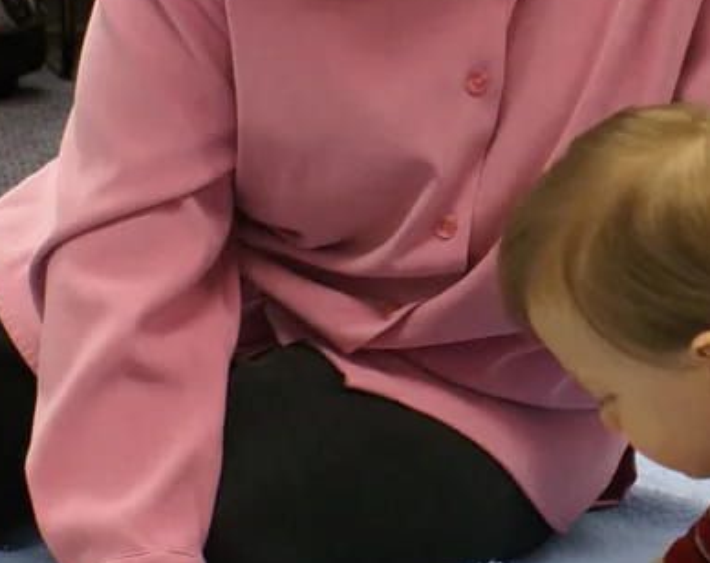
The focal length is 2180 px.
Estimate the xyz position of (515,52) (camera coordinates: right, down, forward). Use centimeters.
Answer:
(9, -13, 126)

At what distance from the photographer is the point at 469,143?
126 centimetres

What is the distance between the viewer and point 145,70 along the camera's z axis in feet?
4.20

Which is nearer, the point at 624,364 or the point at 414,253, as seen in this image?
the point at 624,364

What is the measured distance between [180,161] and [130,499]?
201 millimetres

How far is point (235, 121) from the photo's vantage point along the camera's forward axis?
4.27ft

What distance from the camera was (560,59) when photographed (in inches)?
49.2

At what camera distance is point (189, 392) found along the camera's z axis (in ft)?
4.21

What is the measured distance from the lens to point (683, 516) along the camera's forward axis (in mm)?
1553

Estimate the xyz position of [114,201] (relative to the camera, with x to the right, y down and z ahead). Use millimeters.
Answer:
(-140, -47, 1280)

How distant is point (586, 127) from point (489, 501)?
0.81 feet

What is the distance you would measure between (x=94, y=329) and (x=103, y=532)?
0.40 feet

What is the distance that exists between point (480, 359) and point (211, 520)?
190mm

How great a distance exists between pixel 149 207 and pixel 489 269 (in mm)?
203

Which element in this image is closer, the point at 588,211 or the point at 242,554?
the point at 588,211

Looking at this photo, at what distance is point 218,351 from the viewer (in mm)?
1309

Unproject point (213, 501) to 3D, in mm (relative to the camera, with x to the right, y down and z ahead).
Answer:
(-83, 130, 1298)

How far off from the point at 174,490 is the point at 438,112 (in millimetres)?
263

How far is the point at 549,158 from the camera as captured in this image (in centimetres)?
126

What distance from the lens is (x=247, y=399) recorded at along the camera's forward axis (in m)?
1.34
